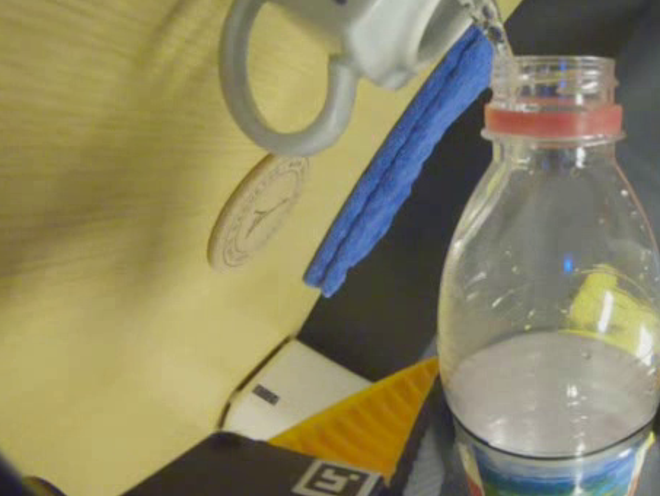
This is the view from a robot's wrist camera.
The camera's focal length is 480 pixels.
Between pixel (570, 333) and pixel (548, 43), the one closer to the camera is pixel (570, 333).
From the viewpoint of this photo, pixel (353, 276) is 694 millimeters away.
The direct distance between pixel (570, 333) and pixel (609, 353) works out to 11 millimeters.
